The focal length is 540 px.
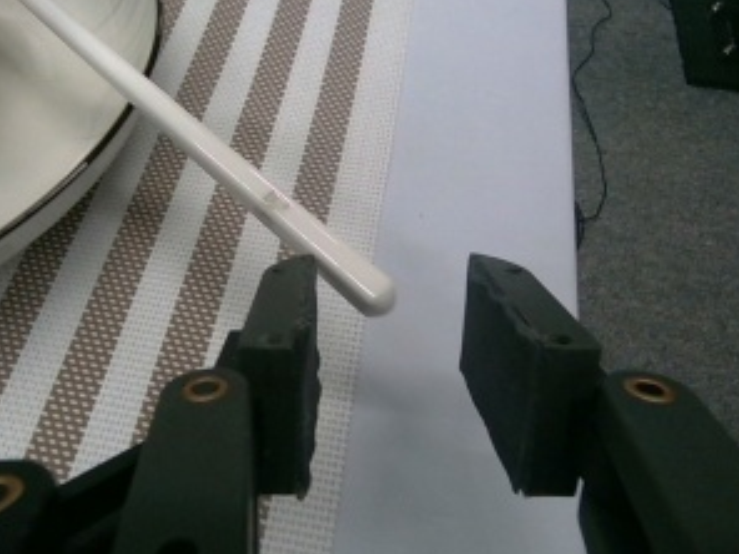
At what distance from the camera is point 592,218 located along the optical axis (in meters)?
0.952

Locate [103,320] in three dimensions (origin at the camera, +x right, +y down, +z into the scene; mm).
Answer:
(-68, 11, 135)

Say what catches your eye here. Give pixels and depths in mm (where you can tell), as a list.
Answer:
- saucer [3, 208]
- white chopstick [228, 173]: 97 mm

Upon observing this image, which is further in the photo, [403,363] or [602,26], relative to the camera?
[602,26]

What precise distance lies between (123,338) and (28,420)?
27 mm

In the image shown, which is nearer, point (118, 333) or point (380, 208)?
point (118, 333)

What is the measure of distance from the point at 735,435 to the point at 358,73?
0.855 m

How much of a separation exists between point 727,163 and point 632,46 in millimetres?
327

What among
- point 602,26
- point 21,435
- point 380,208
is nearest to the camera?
point 21,435

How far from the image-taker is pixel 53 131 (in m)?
0.152

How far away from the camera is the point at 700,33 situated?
3.794 feet

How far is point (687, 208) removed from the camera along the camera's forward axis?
971 millimetres

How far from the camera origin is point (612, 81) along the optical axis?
1.107 meters

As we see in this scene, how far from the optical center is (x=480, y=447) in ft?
0.418

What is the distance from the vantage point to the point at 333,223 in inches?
6.01

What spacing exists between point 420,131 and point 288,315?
110 mm

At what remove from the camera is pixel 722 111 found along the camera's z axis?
108.4 cm

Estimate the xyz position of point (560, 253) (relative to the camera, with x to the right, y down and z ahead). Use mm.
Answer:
(53, -7, 154)
